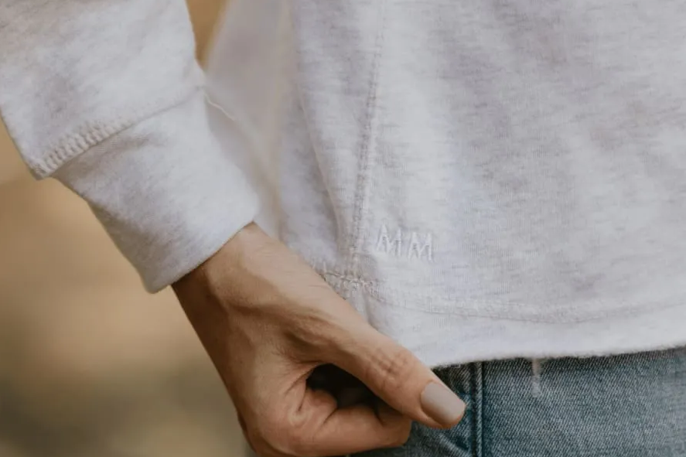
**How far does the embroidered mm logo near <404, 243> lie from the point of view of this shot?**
Approximately 59 centimeters

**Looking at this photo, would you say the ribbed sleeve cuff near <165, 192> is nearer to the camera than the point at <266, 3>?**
Yes

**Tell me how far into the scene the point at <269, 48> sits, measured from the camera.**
Approximately 70 centimeters

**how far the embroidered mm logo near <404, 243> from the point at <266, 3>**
Approximately 17 centimeters

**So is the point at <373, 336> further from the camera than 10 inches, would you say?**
Yes

